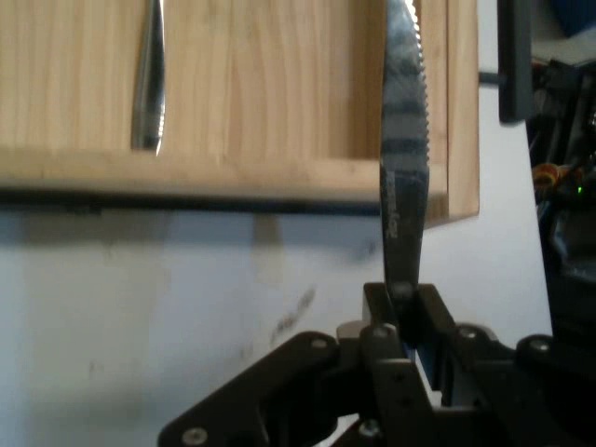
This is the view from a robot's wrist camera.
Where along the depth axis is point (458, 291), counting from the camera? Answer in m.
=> 0.392 meters
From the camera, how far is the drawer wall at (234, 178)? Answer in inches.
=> 11.0 inches
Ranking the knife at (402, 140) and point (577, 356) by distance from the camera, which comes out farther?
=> the knife at (402, 140)
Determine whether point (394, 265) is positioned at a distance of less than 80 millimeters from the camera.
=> no
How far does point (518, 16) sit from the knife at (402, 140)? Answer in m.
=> 0.241 meters
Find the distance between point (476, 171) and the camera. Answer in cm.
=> 29.8 centimeters
